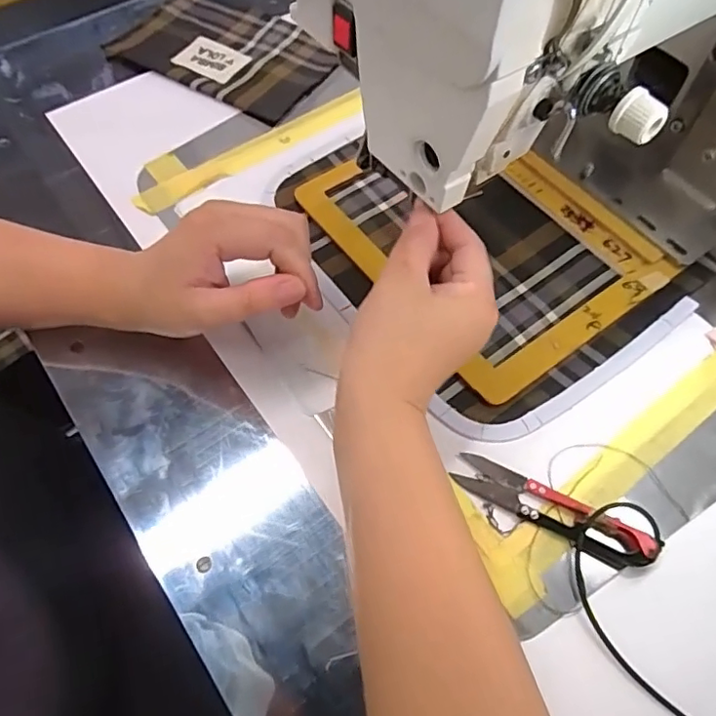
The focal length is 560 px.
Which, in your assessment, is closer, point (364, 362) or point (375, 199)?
point (364, 362)

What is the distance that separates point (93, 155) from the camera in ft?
1.392

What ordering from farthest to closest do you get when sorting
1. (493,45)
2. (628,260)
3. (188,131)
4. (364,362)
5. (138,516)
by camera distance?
(188,131)
(628,260)
(138,516)
(364,362)
(493,45)

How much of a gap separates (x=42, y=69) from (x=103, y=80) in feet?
0.184

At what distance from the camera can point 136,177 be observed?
41.7cm

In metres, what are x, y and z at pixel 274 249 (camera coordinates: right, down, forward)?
(-0.042, -0.054, 0.282)

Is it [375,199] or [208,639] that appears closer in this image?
[208,639]

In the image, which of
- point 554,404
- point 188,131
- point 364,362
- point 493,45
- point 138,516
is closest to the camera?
point 493,45

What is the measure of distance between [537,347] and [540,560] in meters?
0.127

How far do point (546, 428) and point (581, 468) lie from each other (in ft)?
0.094

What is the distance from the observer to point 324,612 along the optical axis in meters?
0.280

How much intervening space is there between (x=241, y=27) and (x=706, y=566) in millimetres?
537

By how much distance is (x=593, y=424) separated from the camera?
326 mm

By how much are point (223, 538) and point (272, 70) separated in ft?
1.235

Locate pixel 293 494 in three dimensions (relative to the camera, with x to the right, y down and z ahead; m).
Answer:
(-0.035, 0.074, 0.307)

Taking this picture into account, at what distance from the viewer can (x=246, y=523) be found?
30.0 centimetres

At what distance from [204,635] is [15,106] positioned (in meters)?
0.435

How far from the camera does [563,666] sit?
0.269 meters

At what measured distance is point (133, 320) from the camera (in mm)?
317

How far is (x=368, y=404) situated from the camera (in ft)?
0.865

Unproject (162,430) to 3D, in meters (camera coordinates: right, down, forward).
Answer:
(-0.113, 0.042, 0.324)

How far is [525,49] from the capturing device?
21.1 centimetres

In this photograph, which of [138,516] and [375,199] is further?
[375,199]
